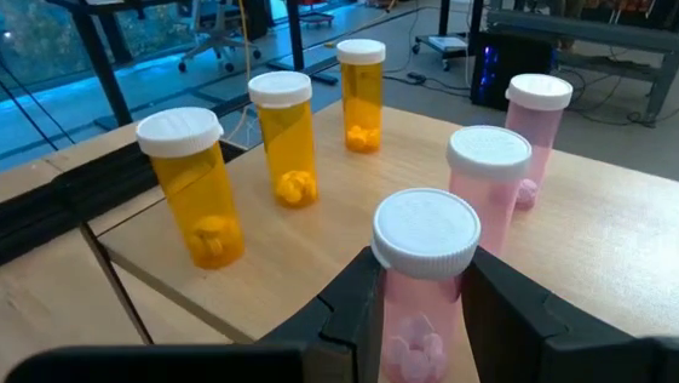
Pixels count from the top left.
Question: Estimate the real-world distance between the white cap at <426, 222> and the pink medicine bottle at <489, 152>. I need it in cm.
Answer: 4.9

